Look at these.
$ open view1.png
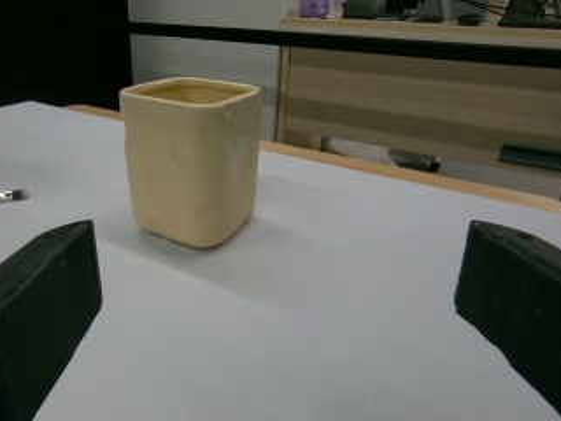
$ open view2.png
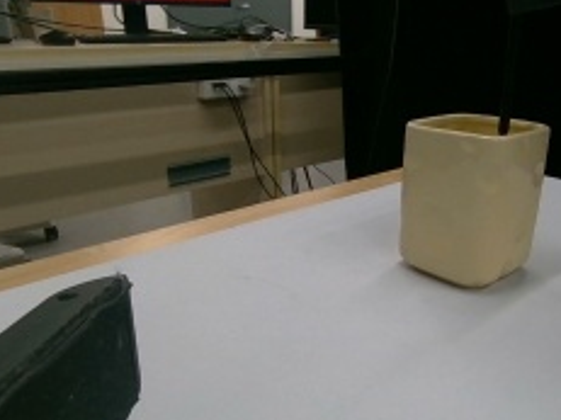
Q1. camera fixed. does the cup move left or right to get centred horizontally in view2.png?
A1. left

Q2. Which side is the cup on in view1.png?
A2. left

